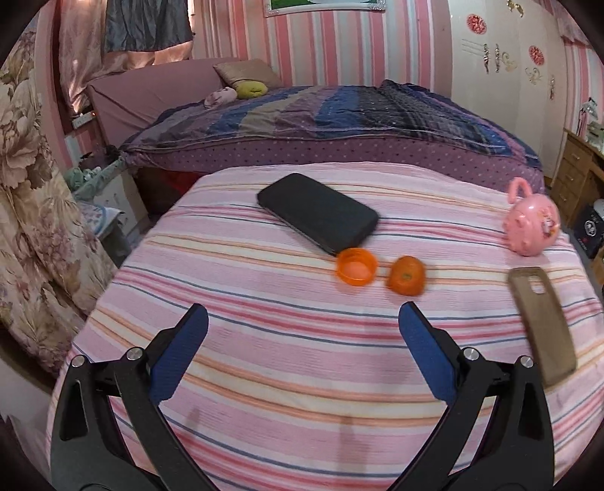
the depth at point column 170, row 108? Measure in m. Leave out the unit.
1.285
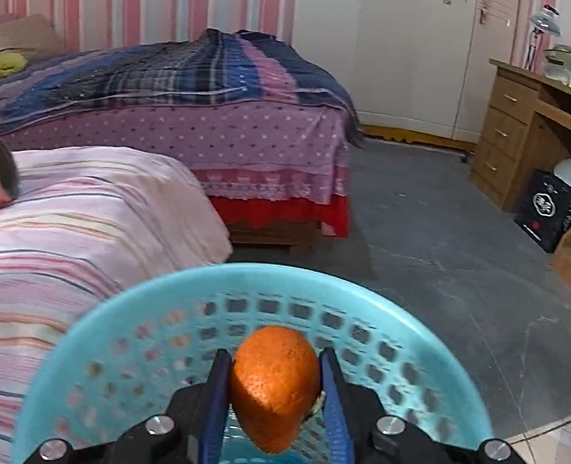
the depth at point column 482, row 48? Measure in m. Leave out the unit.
2.005
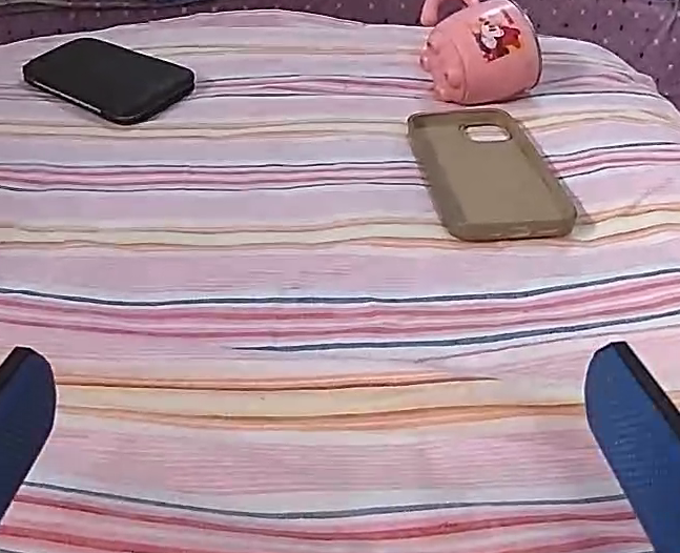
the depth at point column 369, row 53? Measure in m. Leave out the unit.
0.537
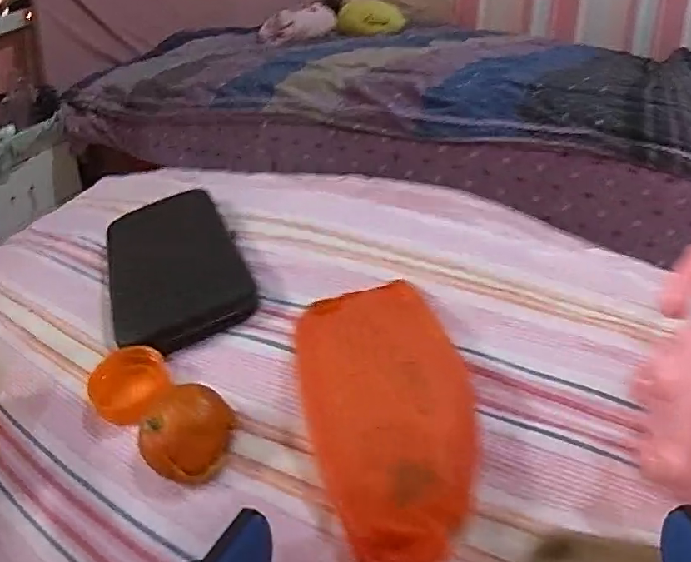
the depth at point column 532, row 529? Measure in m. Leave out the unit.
0.148
